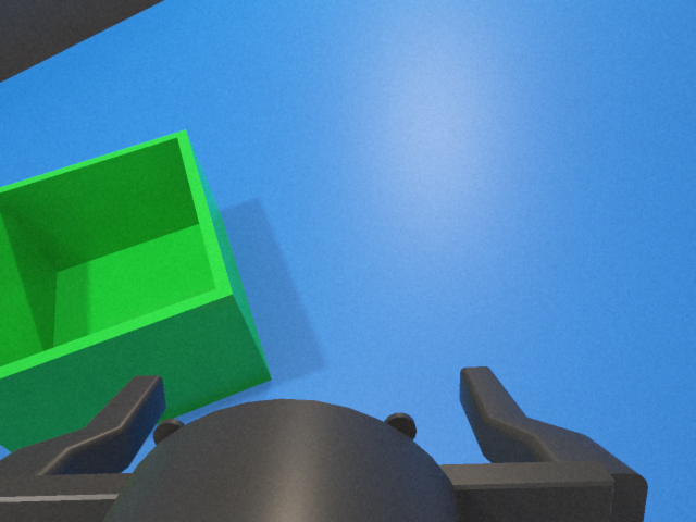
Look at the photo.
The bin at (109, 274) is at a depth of 0.36 metres.
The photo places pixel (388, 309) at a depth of 0.31 metres.
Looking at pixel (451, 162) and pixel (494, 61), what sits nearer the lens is pixel (451, 162).
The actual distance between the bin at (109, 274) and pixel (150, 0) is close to 0.59 metres.
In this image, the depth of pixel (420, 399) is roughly 0.27 metres.
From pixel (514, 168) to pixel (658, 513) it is 0.24 metres.
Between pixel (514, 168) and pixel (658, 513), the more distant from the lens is pixel (514, 168).
